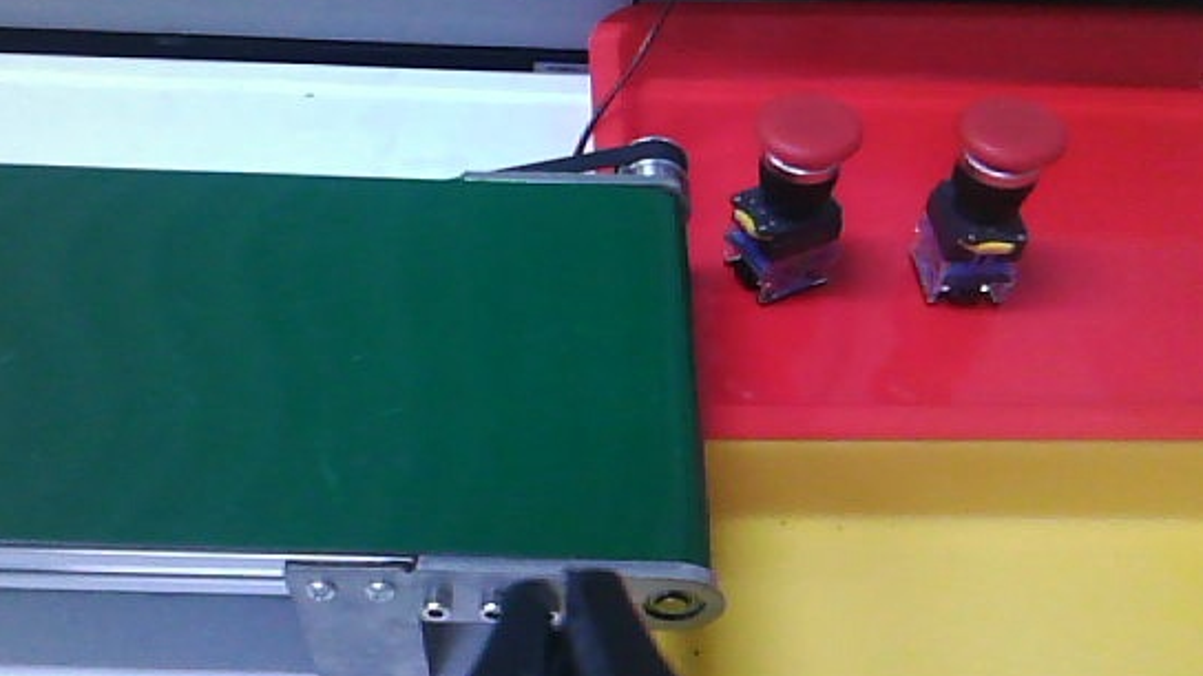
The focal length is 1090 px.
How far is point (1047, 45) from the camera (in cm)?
51.3
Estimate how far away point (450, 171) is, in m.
0.487
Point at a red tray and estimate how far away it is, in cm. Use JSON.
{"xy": [1128, 334], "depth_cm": 42.4}
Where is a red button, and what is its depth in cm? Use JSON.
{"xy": [810, 131], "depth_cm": 38.1}
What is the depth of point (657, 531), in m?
0.285
